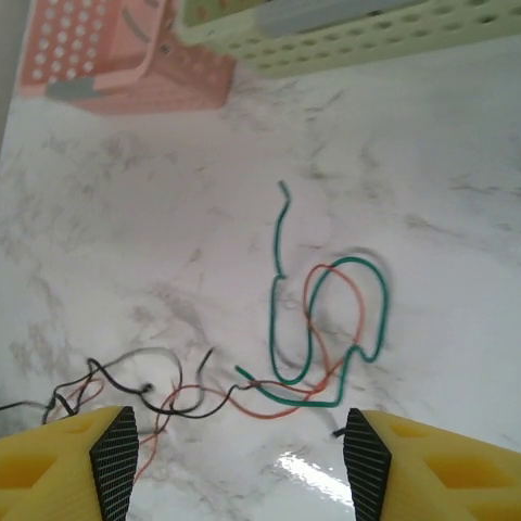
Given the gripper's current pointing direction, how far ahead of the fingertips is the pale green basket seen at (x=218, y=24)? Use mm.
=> 196 millimetres
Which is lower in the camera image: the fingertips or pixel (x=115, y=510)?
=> Pixel (x=115, y=510)
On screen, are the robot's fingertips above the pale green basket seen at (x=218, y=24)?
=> No
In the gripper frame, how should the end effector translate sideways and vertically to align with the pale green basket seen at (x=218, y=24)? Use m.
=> Left 0.013 metres, up 0.089 metres
